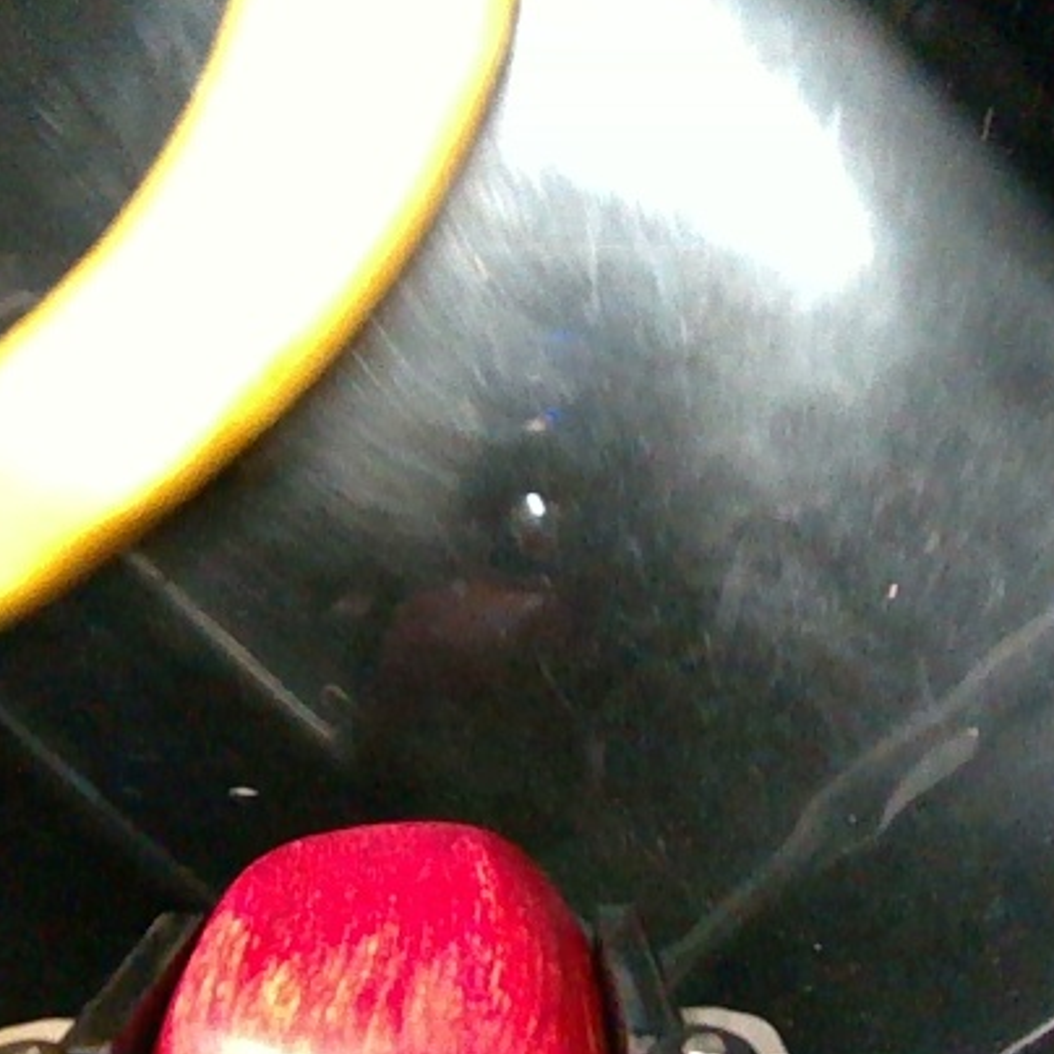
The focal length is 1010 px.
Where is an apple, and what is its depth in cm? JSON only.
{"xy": [384, 1018], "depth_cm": 10.9}
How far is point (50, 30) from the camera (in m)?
0.18
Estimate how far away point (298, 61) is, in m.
0.15
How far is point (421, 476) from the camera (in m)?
0.20
